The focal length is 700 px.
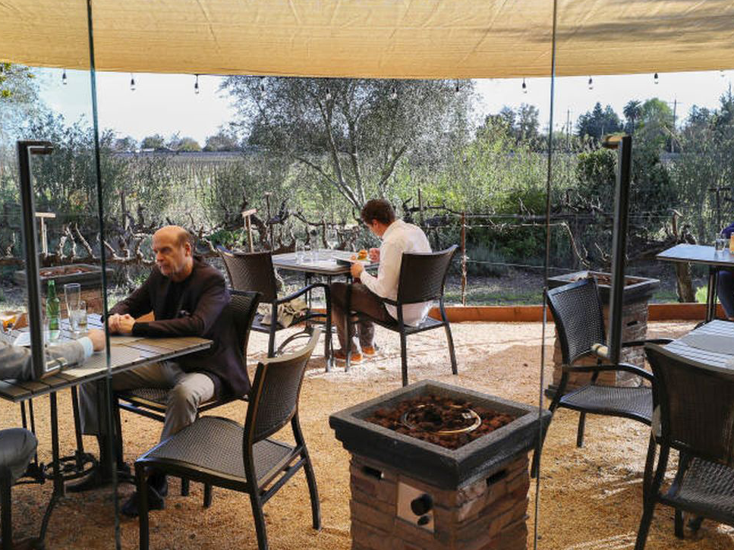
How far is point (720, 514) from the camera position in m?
2.16

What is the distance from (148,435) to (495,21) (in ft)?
11.1

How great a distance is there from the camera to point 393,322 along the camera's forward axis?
5.19 m

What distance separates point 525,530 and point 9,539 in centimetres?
164

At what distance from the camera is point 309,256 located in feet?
19.5

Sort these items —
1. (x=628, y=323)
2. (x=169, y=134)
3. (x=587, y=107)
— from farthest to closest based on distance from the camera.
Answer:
(x=169, y=134), (x=628, y=323), (x=587, y=107)

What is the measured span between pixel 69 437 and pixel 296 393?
138 cm

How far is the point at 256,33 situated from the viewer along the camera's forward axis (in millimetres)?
4812

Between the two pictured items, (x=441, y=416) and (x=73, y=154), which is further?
(x=441, y=416)

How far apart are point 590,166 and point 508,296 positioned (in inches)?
244

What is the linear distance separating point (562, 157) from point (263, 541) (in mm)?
1759

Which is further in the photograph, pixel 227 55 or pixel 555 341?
pixel 227 55

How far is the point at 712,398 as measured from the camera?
2276 mm

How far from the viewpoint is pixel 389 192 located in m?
10.3

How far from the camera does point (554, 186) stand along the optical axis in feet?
6.21

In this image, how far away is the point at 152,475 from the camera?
3129 mm

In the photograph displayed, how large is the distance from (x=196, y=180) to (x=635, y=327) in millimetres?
8083

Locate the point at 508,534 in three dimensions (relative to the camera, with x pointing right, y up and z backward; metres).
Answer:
(0.46, -0.86, -2.35)

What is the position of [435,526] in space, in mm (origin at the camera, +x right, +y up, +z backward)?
(202, -763, -2138)

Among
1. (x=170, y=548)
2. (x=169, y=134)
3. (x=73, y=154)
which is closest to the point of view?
(x=73, y=154)

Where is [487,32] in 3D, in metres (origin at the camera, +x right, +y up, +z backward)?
(0.82, 1.67, -4.81)

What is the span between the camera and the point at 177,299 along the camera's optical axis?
11.7 ft

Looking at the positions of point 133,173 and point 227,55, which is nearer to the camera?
point 227,55
